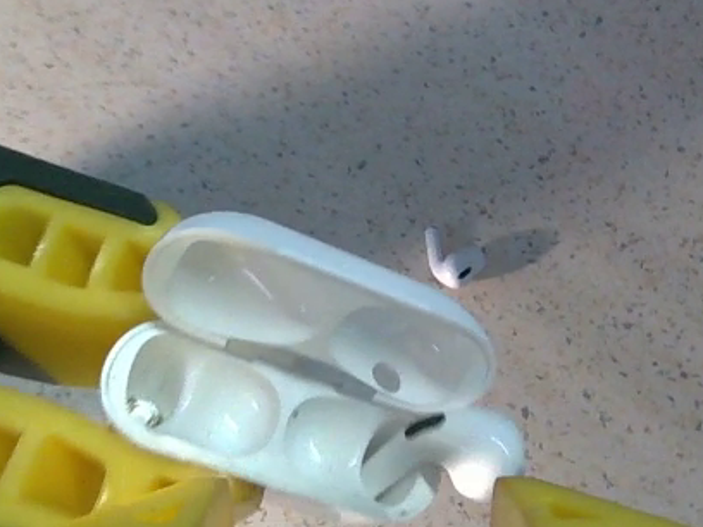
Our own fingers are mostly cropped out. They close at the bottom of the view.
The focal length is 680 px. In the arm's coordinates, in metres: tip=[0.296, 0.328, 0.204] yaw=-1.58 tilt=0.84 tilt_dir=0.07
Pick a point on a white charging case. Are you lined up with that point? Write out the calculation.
White charging case: pixel (302, 371)
Going straight down, the gripper lands at: (373, 515)
Offset right in the image ≈ -0.011 m
Offset up in the image ≈ 0.023 m
Image right, in the arm's axes = (cos(yaw), sin(yaw)) = (cos(-1.58), sin(-1.58)) = (-0.009, -1.000)
Image up, in the arm's axes = (-sin(yaw), cos(yaw)) = (1.000, -0.009)
Move = offset right * image right + offset up * image up = -0.011 * (-0.009, -1.000) + 0.023 * (1.000, -0.009) = (0.023, 0.011) m
New position = tip + move = (0.296, 0.328) + (0.023, 0.011) = (0.319, 0.339) m
Distance to move = sqrt(0.023^2 + 0.011^2) = 0.025 m
Lined up (within 0.02 m)? 0.025 >= 0.02, so no
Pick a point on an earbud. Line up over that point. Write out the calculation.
Earbud: pixel (455, 267)
Going straight down, the gripper lands at: (373, 515)
Offset right in the image ≈ 0.026 m
Offset up in the image ≈ 0.102 m
Image right, in the arm's axes = (cos(yaw), sin(yaw)) = (cos(-1.58), sin(-1.58)) = (-0.009, -1.000)
Image up, in the arm's axes = (-sin(yaw), cos(yaw)) = (1.000, -0.009)
Move = offset right * image right + offset up * image up = 0.026 * (-0.009, -1.000) + 0.102 * (1.000, -0.009) = (0.102, -0.027) m
New position = tip + move = (0.296, 0.328) + (0.102, -0.027) = (0.398, 0.301) m
Distance to move = sqrt(0.102^2 + (-0.027)^2) = 0.106 m
Lined up already (within 0.02 m)? 0.106 >= 0.02, so no
